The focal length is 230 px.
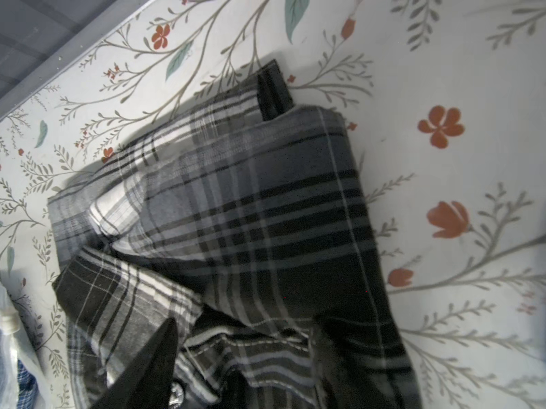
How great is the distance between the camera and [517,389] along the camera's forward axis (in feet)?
0.354

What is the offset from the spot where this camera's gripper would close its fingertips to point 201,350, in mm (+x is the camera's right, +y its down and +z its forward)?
(-24, 15, 11)

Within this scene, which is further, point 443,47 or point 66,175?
point 66,175

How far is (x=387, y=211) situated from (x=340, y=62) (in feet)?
0.239

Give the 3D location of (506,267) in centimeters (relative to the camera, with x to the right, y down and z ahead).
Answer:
(9.5, 2.4, 10.6)

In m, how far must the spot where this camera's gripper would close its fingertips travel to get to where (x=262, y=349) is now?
0.017

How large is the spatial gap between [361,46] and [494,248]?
4.01 inches

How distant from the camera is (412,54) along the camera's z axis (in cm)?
11.1

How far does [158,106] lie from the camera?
152mm

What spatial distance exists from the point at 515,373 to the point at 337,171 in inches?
4.20

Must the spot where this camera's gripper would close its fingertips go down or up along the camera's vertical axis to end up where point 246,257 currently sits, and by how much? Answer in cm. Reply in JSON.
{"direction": "up", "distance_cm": 2.7}

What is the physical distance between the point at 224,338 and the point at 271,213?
0.061 meters

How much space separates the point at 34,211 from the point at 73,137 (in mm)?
85

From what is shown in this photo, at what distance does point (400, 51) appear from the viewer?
112mm

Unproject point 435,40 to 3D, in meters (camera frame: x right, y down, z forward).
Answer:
(0.071, -0.067, 0.109)

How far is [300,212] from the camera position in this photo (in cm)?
10.0

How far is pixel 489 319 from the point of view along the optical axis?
0.357 ft

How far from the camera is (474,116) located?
4.17 inches

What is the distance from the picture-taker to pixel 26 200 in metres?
0.198

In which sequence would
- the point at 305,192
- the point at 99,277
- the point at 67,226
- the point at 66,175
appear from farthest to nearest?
the point at 66,175, the point at 67,226, the point at 99,277, the point at 305,192

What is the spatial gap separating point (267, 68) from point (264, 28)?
24 millimetres

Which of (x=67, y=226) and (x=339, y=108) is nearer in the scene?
(x=339, y=108)

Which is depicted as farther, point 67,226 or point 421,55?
point 67,226

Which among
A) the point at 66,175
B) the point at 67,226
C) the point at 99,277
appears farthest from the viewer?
the point at 66,175

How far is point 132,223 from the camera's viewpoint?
120mm

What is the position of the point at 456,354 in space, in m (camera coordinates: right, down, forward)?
(0.080, 0.062, 0.113)

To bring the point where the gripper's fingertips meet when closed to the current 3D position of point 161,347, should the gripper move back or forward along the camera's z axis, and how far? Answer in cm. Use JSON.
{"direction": "back", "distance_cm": 2.4}
